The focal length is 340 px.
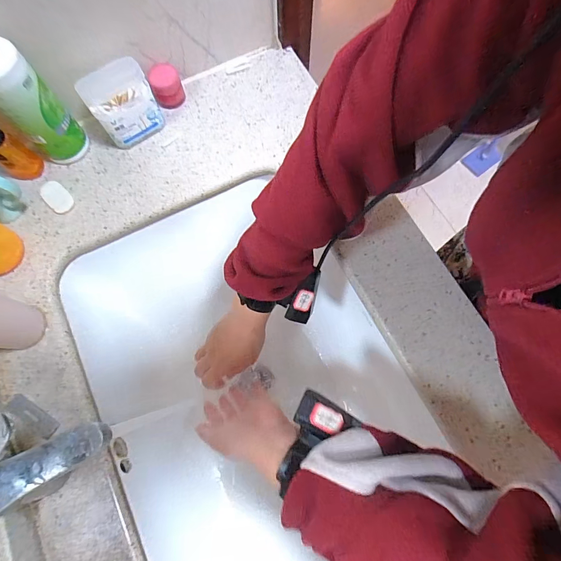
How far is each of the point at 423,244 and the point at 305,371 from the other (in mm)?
267

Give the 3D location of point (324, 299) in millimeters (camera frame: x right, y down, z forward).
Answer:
(71, 31, 538)

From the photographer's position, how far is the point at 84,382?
438 mm

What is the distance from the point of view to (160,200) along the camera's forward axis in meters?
0.506

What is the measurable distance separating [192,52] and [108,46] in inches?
4.80

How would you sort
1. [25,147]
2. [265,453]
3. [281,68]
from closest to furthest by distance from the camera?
[265,453] < [25,147] < [281,68]

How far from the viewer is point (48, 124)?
18.22 inches

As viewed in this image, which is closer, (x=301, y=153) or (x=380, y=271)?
(x=301, y=153)

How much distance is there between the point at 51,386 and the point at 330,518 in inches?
14.65

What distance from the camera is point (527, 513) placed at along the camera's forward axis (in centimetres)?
23.9

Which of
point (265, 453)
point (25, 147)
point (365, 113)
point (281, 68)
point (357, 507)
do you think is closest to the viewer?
point (365, 113)

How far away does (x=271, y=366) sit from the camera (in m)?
0.559

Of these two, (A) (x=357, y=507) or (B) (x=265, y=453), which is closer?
(A) (x=357, y=507)

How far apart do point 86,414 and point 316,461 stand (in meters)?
0.307

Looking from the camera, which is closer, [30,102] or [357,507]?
[357,507]

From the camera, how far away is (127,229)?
0.503 metres

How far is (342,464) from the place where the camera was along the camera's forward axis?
0.902ft

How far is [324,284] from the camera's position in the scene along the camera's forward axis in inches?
20.59

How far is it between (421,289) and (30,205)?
1.902 feet

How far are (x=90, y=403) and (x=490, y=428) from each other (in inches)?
19.39

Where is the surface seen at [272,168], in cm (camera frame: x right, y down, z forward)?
(-1.2, -17.1, 51.7)

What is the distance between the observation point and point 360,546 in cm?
26.3

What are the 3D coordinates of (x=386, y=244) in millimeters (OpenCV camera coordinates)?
(149, -50, 474)
